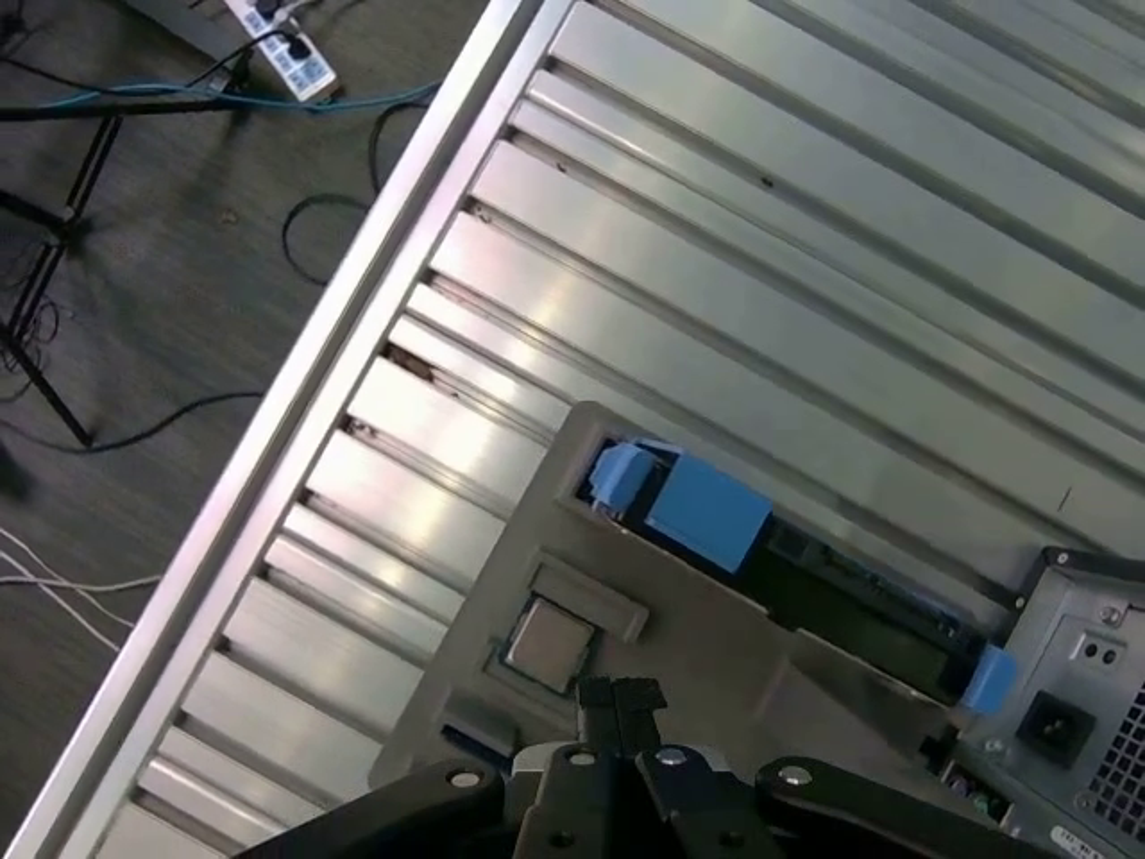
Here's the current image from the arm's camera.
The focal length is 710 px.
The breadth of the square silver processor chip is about three centimetres.
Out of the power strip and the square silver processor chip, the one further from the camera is the power strip.
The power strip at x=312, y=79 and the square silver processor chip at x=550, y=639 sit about one hundred eighteen centimetres from each other.
